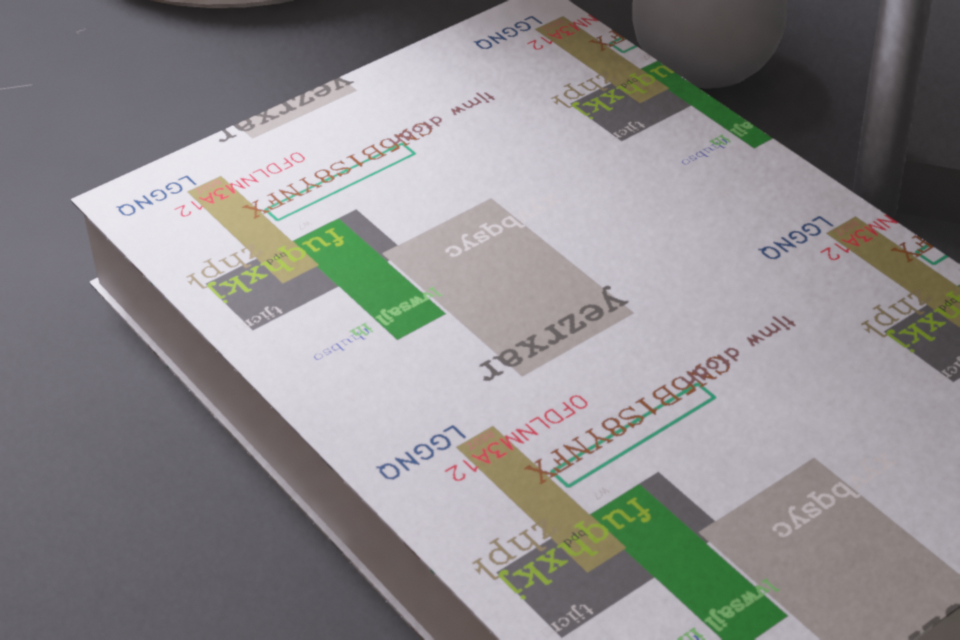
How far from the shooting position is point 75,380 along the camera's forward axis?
17.60 inches

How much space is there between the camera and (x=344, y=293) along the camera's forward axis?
0.426 metres

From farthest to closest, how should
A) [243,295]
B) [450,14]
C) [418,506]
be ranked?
1. [450,14]
2. [243,295]
3. [418,506]

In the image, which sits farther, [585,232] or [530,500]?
[585,232]

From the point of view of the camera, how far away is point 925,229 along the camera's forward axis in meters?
0.480

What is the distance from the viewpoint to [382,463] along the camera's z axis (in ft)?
1.270

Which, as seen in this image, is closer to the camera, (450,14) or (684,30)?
(684,30)

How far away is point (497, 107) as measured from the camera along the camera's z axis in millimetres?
476

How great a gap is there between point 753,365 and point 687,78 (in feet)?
0.429

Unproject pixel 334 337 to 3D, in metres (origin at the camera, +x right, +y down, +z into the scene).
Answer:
(-0.032, 0.004, 0.415)

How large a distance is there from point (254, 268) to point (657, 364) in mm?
97

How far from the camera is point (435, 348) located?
0.412m

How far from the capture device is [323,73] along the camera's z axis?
53.7 centimetres

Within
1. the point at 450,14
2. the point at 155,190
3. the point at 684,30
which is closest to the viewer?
the point at 155,190

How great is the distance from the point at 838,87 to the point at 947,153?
0.059 metres

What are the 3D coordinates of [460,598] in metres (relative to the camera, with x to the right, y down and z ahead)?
(-0.004, 0.054, 0.361)

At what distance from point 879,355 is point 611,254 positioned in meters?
0.067

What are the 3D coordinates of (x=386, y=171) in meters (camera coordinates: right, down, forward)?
(-0.023, -0.037, 0.458)

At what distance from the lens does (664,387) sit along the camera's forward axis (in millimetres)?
401

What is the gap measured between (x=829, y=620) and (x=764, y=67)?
0.726 feet

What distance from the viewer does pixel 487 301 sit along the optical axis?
0.423m

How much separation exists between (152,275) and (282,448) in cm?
5.4

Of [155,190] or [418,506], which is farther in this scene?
[155,190]
